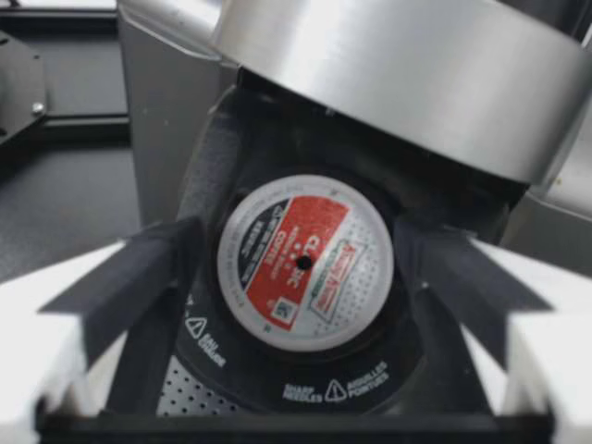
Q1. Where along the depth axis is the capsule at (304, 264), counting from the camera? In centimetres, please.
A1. 17.0

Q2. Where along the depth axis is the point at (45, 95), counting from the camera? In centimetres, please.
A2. 54.9

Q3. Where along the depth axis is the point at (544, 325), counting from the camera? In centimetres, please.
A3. 6.6

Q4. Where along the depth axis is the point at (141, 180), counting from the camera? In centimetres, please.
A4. 31.5

